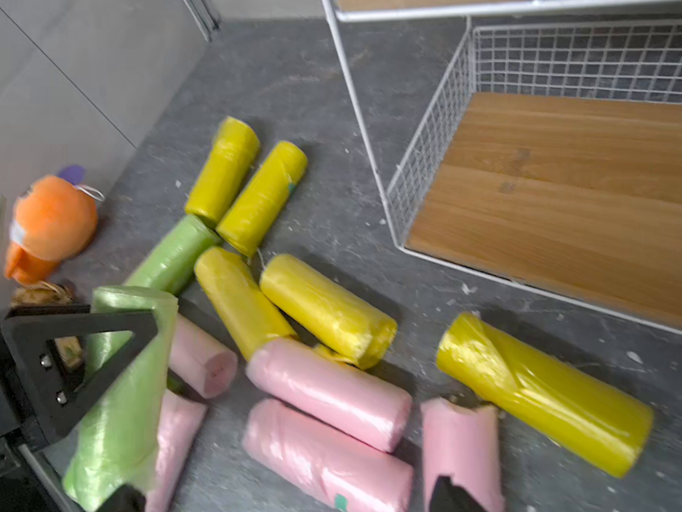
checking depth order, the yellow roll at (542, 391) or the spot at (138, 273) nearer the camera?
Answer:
yellow roll at (542, 391)
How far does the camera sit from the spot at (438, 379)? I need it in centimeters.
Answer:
35.4
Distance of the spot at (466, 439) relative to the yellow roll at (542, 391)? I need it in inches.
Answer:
2.4
